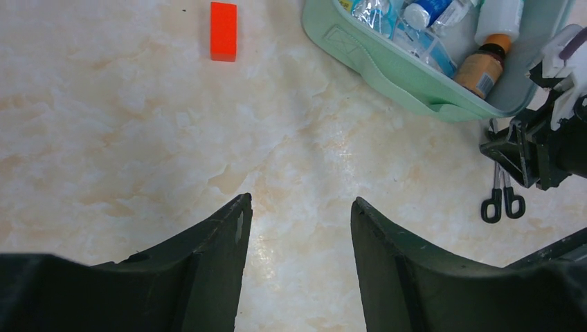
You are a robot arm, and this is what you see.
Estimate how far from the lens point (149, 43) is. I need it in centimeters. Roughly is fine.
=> 30
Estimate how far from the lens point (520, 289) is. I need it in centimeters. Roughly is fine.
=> 4
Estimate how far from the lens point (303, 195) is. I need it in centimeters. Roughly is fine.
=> 35
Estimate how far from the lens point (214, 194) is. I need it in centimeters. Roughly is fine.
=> 32
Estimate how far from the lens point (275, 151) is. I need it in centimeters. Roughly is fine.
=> 34
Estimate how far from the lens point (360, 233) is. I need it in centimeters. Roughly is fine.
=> 12
